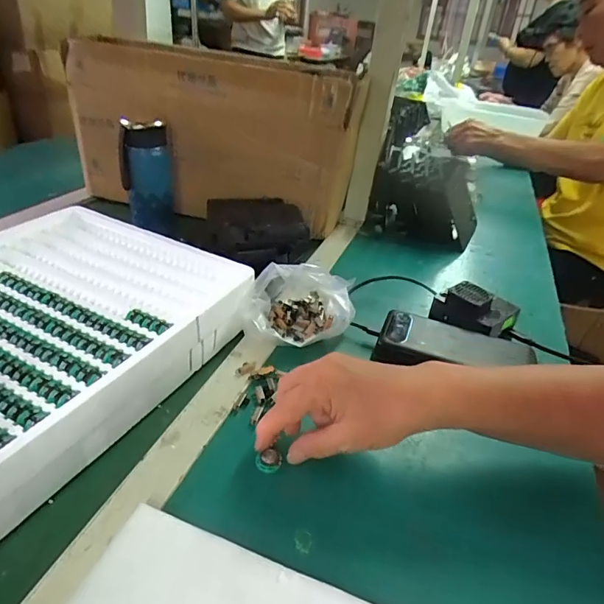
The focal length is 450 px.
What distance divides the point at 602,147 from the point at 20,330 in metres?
1.07

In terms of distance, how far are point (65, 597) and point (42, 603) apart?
0.48 inches

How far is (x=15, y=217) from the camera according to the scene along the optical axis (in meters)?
0.67

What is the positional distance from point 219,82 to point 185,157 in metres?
0.12

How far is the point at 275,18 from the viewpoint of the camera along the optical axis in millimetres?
2332

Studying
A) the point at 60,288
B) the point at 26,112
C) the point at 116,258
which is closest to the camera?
the point at 60,288

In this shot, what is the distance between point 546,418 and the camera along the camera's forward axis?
1.040ft

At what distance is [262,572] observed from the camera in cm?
27.1

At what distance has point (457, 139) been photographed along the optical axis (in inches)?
40.84

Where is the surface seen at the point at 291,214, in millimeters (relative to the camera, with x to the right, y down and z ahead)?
(-15, -122, 627)

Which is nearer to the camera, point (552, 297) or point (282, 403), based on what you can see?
point (282, 403)

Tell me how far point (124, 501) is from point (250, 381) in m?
0.15

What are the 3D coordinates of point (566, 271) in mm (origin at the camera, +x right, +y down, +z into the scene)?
(635, -74, 1080)

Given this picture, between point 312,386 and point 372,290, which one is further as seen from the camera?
point 372,290

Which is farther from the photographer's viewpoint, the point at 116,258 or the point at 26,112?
the point at 26,112

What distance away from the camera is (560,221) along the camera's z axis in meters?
1.13

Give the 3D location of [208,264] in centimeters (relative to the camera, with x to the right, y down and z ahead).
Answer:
(-10.4, -4.2, 49.9)

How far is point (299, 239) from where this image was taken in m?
0.54

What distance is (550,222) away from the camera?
45.82 inches

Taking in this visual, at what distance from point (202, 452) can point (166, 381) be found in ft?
0.27

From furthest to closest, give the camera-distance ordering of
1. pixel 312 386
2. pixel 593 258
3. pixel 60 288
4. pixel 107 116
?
pixel 593 258, pixel 107 116, pixel 60 288, pixel 312 386

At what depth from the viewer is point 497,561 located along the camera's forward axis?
30.7cm

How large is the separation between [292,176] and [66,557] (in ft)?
1.78
